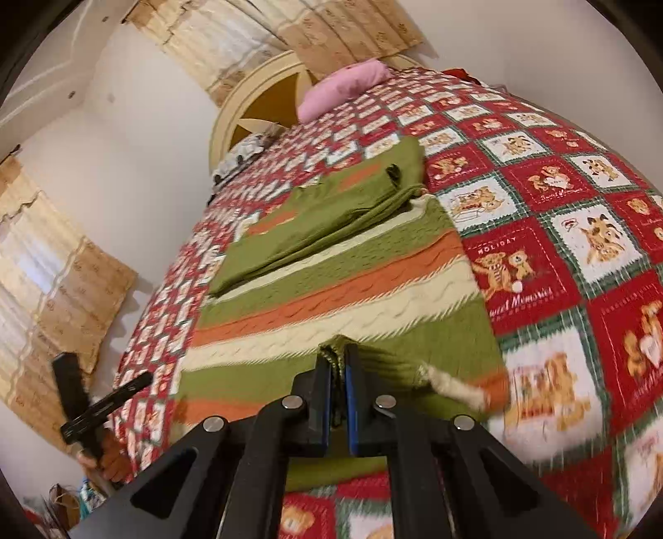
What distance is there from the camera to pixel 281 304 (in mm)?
288

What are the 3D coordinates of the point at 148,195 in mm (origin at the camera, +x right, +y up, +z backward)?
(-1720, 826, -1797)

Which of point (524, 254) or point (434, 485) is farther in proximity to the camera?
point (524, 254)

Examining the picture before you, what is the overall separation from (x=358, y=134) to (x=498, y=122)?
0.383m

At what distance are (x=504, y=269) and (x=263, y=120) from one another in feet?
6.404

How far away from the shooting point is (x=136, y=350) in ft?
2.349

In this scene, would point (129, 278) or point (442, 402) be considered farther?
point (129, 278)

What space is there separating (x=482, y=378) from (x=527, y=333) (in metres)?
0.043

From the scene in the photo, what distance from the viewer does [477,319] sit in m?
0.141

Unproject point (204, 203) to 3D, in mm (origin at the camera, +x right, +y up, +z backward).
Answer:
(-1261, 786, -2153)

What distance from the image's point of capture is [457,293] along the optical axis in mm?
160

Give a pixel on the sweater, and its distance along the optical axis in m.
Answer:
(332,282), 0.256 m

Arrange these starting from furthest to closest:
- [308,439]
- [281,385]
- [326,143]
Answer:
[326,143], [281,385], [308,439]

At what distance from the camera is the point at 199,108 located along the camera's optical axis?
1460 mm

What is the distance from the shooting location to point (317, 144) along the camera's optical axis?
736 millimetres

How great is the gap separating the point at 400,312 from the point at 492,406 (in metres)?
0.097

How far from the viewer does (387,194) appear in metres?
0.266

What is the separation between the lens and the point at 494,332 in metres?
0.137
